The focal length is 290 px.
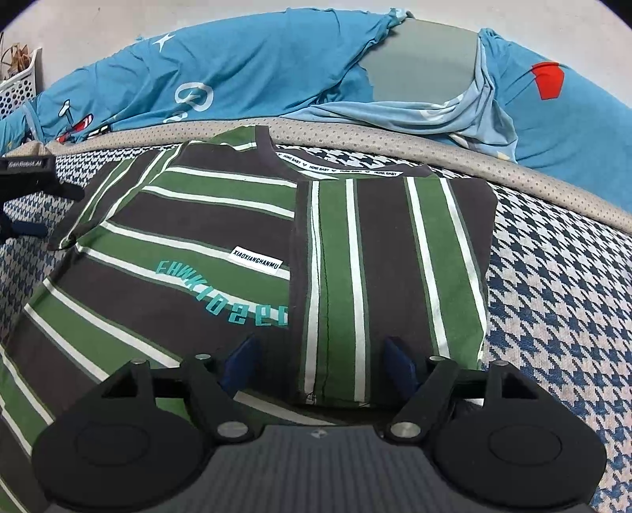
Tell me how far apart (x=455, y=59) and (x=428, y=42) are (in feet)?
0.118

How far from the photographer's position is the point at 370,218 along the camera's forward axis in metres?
0.210

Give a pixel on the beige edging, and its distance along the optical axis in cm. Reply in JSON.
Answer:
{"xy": [421, 148], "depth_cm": 28.2}

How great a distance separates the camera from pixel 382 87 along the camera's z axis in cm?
28.5

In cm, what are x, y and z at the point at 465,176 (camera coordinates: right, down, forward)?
(16.1, -10.8, 28.0)

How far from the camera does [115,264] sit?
0.676 feet

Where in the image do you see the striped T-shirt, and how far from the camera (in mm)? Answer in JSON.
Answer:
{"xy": [221, 253], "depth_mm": 206}

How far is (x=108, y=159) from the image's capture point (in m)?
0.353

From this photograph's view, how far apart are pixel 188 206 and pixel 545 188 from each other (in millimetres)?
381

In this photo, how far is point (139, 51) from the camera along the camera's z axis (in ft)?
1.019

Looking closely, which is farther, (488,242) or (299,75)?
(299,75)

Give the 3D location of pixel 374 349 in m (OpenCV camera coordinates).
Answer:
(0.031, 0.041, 0.157)

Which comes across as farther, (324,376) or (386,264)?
(386,264)

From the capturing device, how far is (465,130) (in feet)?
0.892

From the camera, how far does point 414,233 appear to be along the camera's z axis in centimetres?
19.8

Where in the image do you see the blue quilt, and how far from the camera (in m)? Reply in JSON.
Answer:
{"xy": [257, 67], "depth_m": 0.302}

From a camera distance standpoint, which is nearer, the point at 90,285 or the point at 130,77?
the point at 90,285

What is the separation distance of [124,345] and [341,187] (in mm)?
197

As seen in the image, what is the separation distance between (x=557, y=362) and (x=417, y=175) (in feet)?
0.629

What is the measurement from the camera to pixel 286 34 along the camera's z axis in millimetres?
272
